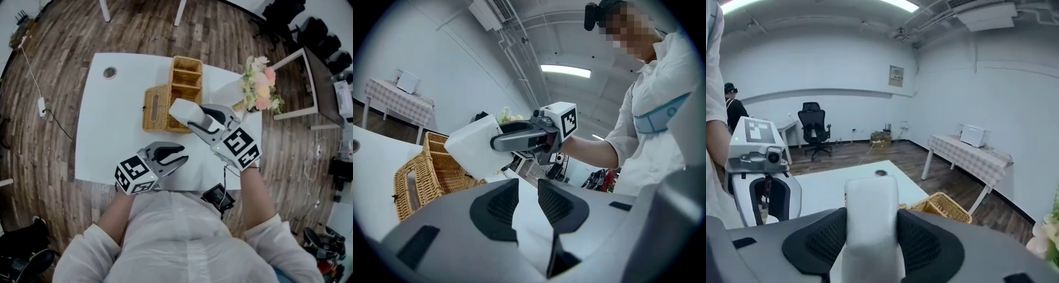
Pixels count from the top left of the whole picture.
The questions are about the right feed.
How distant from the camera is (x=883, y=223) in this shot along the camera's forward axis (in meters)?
0.075

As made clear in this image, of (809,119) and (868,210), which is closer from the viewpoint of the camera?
(868,210)

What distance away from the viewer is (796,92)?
6.401ft

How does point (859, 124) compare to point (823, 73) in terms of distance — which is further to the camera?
point (859, 124)

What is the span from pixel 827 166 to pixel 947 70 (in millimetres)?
3136

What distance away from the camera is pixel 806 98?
208.8 cm

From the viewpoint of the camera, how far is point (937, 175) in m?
1.834

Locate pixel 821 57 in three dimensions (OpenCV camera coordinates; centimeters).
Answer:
(-124.7, -184.2, 189.8)

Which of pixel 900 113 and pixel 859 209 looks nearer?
pixel 859 209

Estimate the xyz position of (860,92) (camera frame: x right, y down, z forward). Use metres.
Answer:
(-0.518, -1.163, 2.554)

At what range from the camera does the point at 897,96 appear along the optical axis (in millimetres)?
2965

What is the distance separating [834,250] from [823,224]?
3.2cm

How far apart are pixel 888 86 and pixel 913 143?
1.699 meters

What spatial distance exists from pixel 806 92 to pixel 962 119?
3.246 metres

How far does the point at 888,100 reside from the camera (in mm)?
2906

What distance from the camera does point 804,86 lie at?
1.968 m

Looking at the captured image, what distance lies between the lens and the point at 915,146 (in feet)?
10.348

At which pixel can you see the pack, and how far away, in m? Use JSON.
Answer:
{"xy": [872, 222], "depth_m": 0.074}
